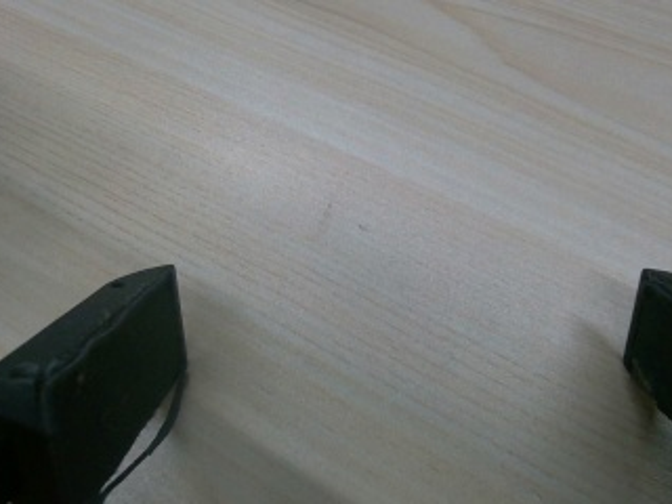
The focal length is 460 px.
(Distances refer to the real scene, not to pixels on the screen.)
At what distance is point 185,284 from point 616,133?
120 mm

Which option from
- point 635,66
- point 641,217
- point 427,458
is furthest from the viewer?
point 635,66

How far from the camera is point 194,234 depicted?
0.114 meters

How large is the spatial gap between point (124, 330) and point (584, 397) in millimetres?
88

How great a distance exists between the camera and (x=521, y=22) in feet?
0.468

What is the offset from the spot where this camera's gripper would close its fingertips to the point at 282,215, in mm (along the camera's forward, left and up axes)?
(3, 29, 16)

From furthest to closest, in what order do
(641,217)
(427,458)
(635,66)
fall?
(635,66)
(641,217)
(427,458)

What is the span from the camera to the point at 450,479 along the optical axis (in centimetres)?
8.7

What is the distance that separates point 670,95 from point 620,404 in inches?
3.67

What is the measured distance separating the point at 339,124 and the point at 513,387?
0.081 meters

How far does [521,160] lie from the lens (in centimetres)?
11.9

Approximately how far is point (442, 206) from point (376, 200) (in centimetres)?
1.6

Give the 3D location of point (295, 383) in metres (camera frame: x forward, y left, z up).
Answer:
(0.097, 0.008, -0.028)

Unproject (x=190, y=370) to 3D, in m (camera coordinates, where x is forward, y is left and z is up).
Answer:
(0.100, 0.031, -0.025)

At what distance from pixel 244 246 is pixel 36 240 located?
51 millimetres

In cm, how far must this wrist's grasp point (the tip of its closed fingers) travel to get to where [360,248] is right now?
1.2

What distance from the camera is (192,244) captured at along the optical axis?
0.370 feet

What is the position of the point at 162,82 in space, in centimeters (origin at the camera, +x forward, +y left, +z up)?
(13.8, 5.1, 5.0)

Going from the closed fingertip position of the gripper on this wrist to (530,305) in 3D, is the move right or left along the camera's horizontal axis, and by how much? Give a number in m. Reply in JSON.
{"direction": "right", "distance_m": 0.029}

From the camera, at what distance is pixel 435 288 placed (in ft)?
0.342

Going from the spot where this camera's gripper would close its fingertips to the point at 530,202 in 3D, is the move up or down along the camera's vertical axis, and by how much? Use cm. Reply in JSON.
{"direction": "up", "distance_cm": 1.9}

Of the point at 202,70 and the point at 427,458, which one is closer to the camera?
the point at 427,458

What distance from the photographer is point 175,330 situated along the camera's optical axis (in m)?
0.082

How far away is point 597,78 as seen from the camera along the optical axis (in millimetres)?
130

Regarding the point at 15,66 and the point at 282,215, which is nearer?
the point at 282,215

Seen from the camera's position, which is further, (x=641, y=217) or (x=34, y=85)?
(x=34, y=85)

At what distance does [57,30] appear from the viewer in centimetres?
15.0
